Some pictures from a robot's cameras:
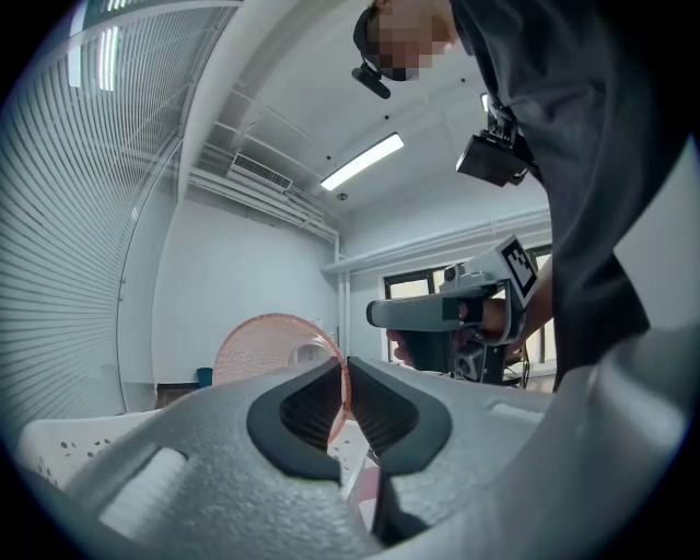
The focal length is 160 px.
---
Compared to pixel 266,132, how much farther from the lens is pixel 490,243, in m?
0.41 m
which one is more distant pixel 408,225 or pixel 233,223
pixel 408,225
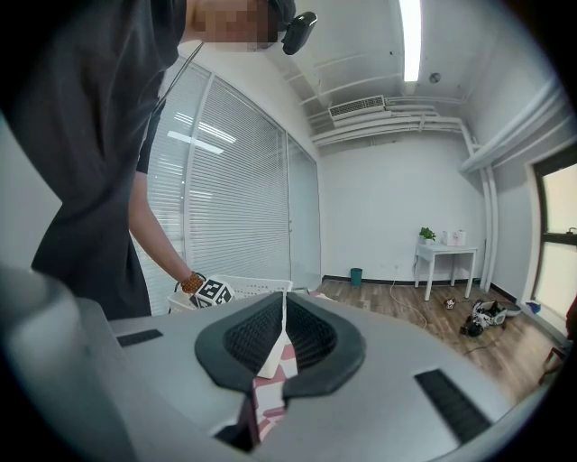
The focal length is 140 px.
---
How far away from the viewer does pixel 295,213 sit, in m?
1.76 m
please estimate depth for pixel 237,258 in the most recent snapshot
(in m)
1.00 m
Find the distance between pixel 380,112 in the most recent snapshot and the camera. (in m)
1.59 m
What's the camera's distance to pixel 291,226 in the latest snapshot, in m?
1.68 m
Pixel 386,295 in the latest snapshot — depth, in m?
1.77 m
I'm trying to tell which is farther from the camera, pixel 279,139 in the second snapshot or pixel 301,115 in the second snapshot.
pixel 301,115 in the second snapshot
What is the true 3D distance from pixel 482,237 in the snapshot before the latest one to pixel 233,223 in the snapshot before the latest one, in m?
4.16 m
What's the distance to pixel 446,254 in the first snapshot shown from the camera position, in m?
2.66 m
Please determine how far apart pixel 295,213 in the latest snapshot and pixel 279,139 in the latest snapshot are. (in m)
0.96 m
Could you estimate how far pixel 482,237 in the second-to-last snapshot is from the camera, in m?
2.30 m
